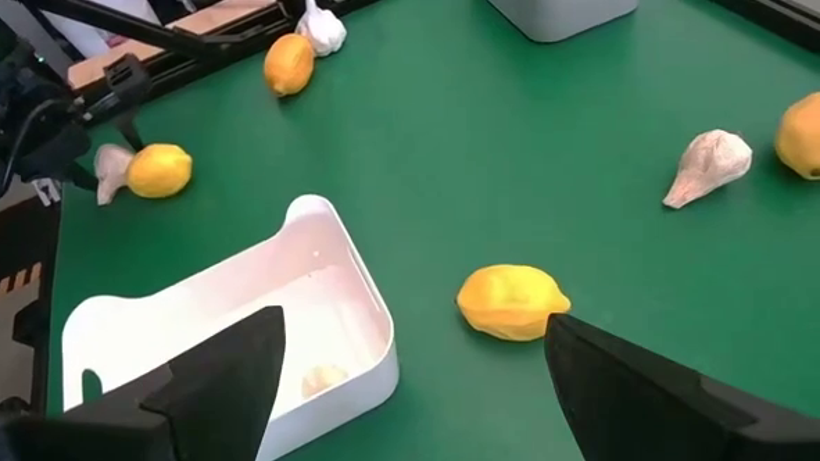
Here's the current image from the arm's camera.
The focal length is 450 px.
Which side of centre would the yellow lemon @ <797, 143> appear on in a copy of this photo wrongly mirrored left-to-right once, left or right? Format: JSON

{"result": "left"}

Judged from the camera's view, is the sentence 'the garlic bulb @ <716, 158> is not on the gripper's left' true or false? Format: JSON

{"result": "true"}

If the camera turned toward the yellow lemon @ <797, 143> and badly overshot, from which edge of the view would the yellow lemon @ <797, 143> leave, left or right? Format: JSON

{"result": "left"}

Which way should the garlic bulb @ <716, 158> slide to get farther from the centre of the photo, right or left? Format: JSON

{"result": "right"}

